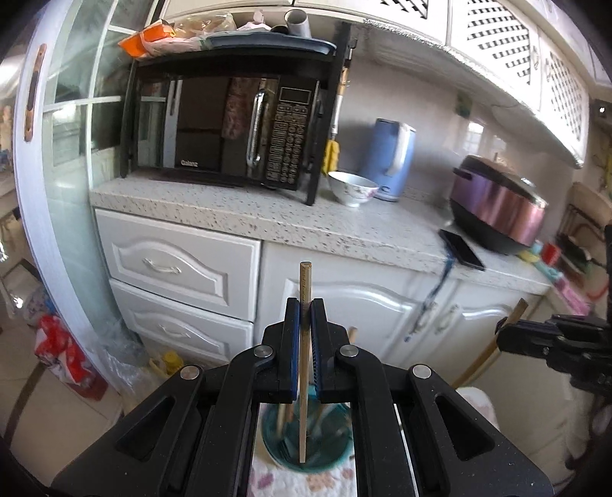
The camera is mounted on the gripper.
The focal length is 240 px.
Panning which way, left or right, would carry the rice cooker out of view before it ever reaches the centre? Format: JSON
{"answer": "left"}
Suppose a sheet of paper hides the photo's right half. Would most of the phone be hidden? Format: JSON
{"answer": "yes"}
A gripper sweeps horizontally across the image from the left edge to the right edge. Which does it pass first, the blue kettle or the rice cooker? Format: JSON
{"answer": "the blue kettle"}
